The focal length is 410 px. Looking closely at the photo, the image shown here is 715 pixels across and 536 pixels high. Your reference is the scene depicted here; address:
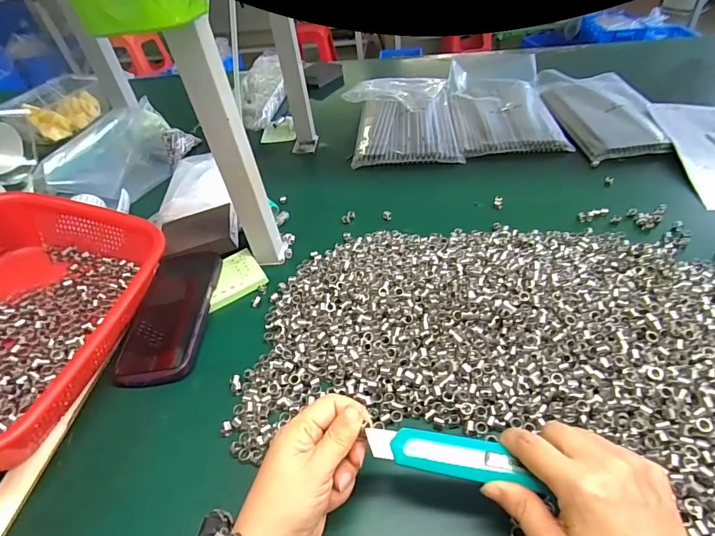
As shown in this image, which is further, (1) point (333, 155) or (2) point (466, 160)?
(1) point (333, 155)

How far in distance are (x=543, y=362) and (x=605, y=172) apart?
409 millimetres

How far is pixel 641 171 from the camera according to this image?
0.607 meters

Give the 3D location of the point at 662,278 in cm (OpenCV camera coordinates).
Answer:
(32.3, 1.1, 40.5)

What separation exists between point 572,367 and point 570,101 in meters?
0.622

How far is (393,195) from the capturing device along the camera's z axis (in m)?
0.627

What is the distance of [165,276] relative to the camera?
1.679 feet

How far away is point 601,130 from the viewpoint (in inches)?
26.05

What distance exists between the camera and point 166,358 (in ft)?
1.443

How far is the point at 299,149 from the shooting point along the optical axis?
2.527ft

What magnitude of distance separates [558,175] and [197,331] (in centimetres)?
55.3

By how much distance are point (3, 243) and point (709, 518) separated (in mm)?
723

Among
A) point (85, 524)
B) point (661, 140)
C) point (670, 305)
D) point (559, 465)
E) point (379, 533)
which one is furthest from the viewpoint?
point (661, 140)

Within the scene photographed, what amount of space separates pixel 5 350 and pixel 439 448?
1.399 feet

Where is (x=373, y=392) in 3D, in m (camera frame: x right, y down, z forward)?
(0.016, 0.113, 0.370)

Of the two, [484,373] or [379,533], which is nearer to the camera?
[379,533]

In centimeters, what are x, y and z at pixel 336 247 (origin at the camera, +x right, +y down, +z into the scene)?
(-2.5, -2.6, 53.0)

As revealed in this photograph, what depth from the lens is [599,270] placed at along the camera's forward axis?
0.444 m

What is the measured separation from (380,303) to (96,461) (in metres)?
0.286

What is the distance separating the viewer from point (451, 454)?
266mm

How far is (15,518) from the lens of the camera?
35.0 centimetres

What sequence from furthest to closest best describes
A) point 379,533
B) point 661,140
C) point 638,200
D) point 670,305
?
point 661,140, point 638,200, point 670,305, point 379,533

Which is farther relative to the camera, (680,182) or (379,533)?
(680,182)
